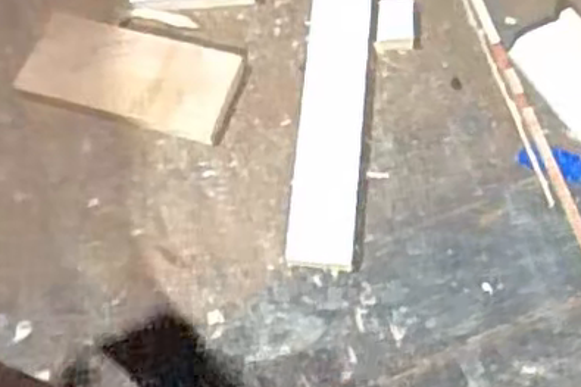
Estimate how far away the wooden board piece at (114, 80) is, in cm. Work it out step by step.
Endpoints: (30, 51), (234, 102)
True size ≈ 15.9 cm
Size in pixels = √((234 − 30)² + (102 − 51)²) = 210 px
Focal length ≈ 900 px
Distance = focal length × true size ÷ size in pixels = 900 × 15.9 ÷ 210 = 68.1 cm
